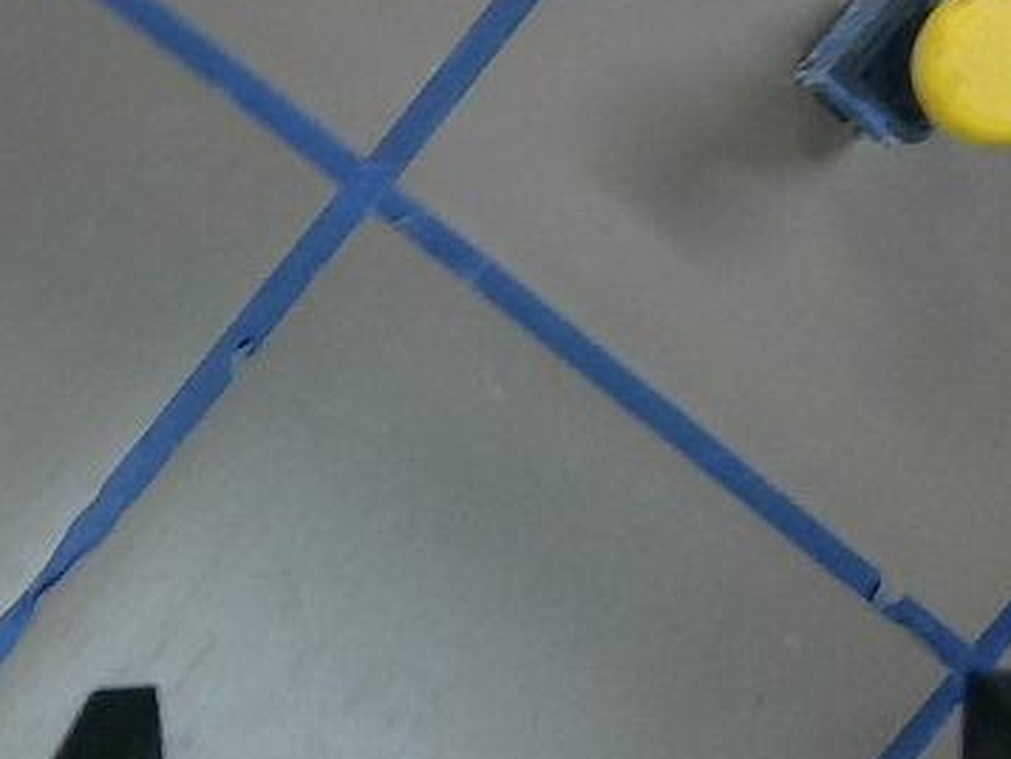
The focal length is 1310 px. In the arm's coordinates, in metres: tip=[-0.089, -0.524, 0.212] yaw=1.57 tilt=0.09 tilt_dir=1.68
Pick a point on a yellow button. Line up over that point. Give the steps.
Yellow button: pixel (995, 63)
Spot straight below the gripper: (435, 379)
Offset right in the picture ≈ 0.124 m
Offset up in the picture ≈ 0.084 m
Picture right, in the arm's axes = (cos(yaw), sin(yaw)) = (cos(1.57), sin(1.57)) = (0.001, 1.000)
Picture up, in the arm's axes = (-sin(yaw), cos(yaw)) = (-1.000, 0.001)
Move = offset right · picture right + offset up · picture up = 0.124 · (0.001, 1.000) + 0.084 · (-1.000, 0.001) = (-0.084, 0.124) m
Goal = tip + move = (-0.089, -0.524) + (-0.084, 0.124) = (-0.173, -0.400) m
Distance to move = √((-0.084)² + 0.124²) = 0.150 m
Lined up before moving (within 0.02 m)? 0.150 ≥ 0.02, so no
